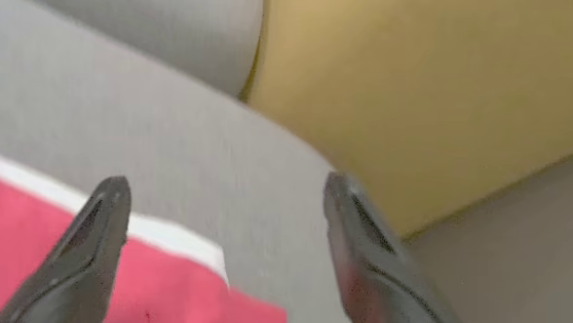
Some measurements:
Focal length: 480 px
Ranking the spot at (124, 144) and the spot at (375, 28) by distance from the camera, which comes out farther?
spot at (375, 28)

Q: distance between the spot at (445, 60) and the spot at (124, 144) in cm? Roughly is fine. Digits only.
29

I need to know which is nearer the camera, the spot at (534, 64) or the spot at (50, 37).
spot at (50, 37)

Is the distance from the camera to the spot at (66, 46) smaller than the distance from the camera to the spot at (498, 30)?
yes

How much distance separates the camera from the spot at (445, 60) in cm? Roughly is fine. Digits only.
44

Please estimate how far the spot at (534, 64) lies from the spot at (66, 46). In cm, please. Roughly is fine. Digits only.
39

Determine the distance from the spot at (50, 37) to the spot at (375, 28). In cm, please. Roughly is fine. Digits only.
28

